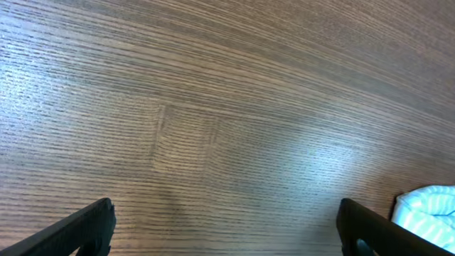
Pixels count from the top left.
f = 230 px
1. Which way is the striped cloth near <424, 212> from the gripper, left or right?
Right
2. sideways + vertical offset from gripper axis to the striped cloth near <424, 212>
Right 19.1 cm; down 9.9 cm
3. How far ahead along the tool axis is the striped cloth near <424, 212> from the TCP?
Approximately 9.3 cm
